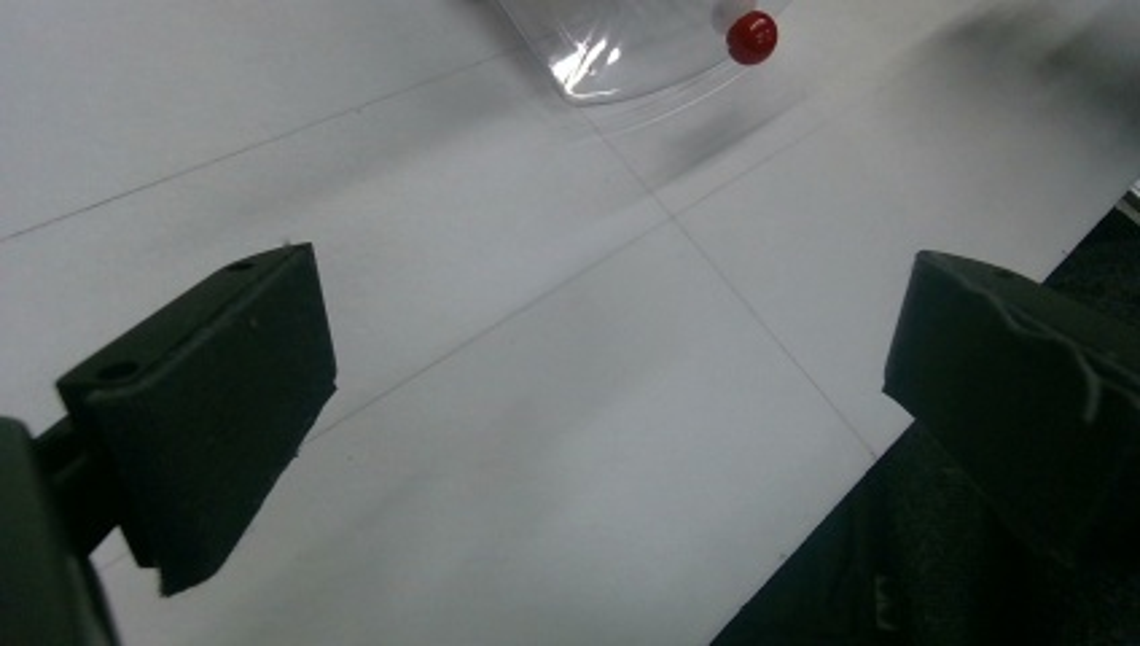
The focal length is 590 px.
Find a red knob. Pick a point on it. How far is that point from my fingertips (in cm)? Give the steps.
Where the fingertips would meet: at (596, 297), depth ≈ 10.8 cm
Red knob: at (754, 33), depth ≈ 19.7 cm
Forward = object depth − fingertip depth = 19.7 − 10.8 = 8.9 cm
Right of the fingertips ≈ 5.8 cm
Down from the fingertips ≈ -9.4 cm
Distance = √(forward² + right² + down²) = √(8.9² + 5.8² + (-9.4)²) = 14.2 cm
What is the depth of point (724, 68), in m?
0.250
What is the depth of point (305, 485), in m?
0.148
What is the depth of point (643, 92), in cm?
23.3
